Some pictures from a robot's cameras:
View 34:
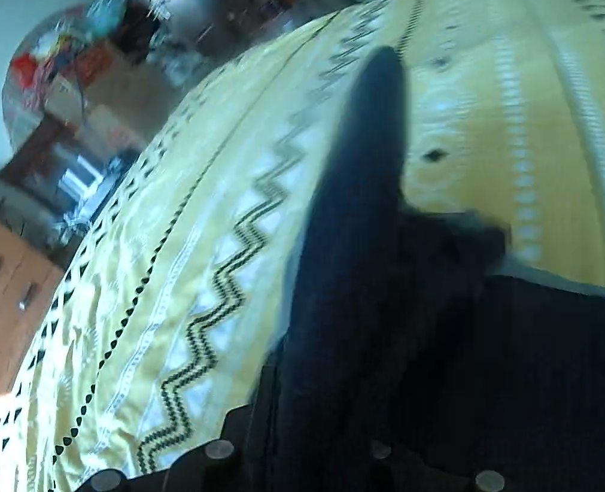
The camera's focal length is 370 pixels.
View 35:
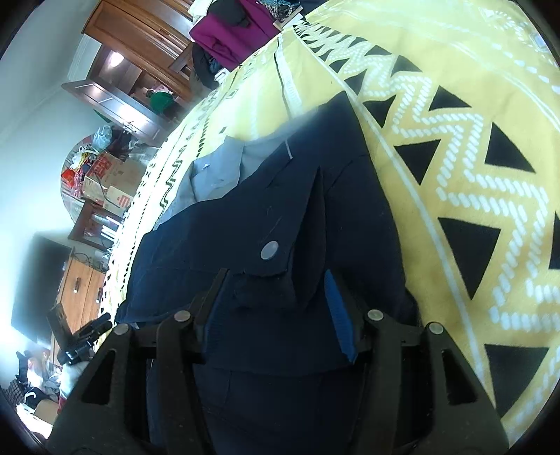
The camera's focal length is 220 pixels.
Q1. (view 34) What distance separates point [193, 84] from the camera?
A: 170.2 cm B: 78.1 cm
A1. A

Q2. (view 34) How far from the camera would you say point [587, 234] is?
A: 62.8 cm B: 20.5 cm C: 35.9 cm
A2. B

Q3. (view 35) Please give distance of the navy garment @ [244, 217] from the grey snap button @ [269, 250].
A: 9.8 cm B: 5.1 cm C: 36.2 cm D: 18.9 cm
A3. B

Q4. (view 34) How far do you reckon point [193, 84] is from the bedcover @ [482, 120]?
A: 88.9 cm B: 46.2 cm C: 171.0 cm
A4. C

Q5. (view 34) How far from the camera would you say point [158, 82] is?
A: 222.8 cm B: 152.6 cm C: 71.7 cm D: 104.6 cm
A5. B

